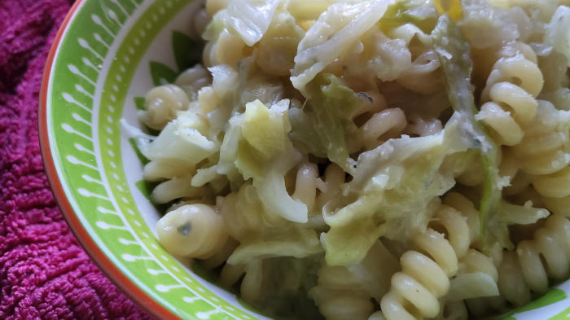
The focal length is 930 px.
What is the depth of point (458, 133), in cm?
26.4
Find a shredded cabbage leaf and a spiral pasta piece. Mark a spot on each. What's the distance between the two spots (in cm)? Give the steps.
Shredded cabbage leaf: at (471, 127), depth: about 26.8 cm
Spiral pasta piece: at (510, 96), depth: about 26.7 cm
Offset in the image plane: about 1.4 cm
Depth offset = 26.8 - 26.7 = 0.1 cm
Distance = sqrt(offset in the image plane^2 + depth offset^2) = sqrt(1.4^2 + 0.1^2) = 1.4 cm
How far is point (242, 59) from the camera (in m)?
0.290
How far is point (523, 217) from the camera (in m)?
0.275
